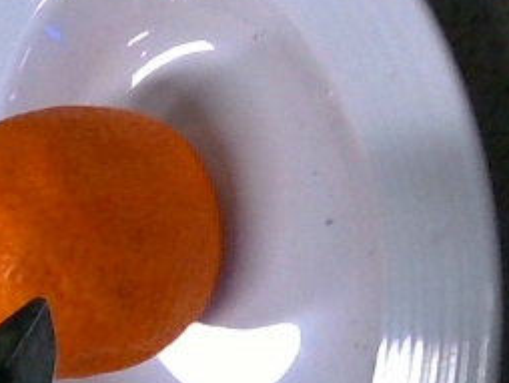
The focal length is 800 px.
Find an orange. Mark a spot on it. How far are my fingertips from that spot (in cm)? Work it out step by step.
Where the fingertips would meet: at (363, 319), depth ~ 10.0 cm
Orange: at (71, 241), depth ~ 17.7 cm
Ahead = object depth - fingertip depth = 17.7 - 10.0 = 7.7 cm
Right of the fingertips ~ -5.9 cm
Down from the fingertips ~ 0.0 cm
Straight-line distance = sqrt(ahead**2 + right**2 + down**2) = sqrt(7.7**2 + (-5.9)**2 + 0.0**2) = 9.7 cm
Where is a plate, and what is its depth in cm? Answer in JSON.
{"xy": [431, 129], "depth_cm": 15.2}
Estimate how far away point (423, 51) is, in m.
0.150
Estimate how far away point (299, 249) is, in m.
0.203
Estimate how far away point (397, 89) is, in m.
0.157
